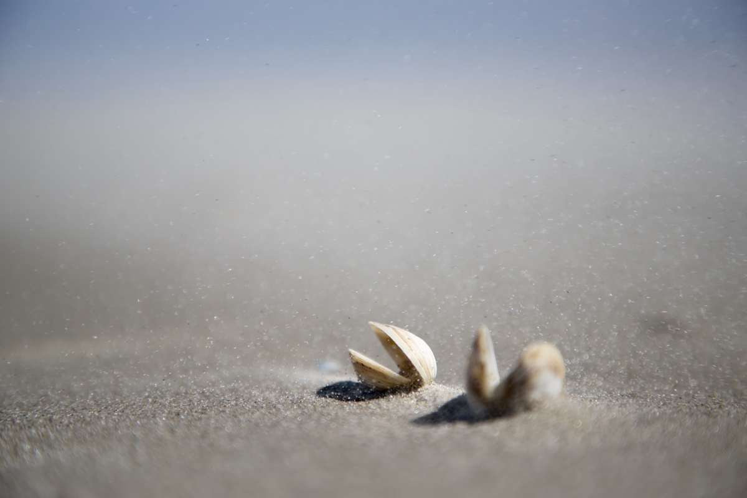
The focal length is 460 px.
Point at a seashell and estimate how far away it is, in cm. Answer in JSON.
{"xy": [518, 383], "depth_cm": 16.8}
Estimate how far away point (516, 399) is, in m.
0.168
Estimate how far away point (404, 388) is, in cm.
23.3
